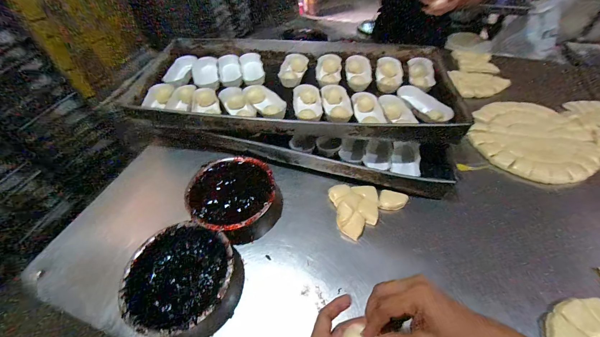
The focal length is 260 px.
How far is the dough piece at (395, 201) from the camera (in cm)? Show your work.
Endpoints: (378, 199), (408, 199)
Real size ≈ 6.7 cm
Size in pixels = 408 - 378 = 30 px
Depth = focal length * real size / size in pixels = 260 * 6.7 / 30 = 58.1 cm
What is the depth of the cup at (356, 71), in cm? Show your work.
Endpoints: (358, 54), (358, 92)
Real size ≈ 11.1 cm
Size in pixels = 92 - 54 = 38 px
Depth = focal length * real size / size in pixels = 260 * 11.1 / 38 = 75.9 cm
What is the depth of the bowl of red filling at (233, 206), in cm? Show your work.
Endpoints: (184, 200), (283, 200)
Real size ≈ 21.7 cm
Size in pixels = 283 - 184 = 99 px
Depth = focal length * real size / size in pixels = 260 * 21.7 / 99 = 57.0 cm
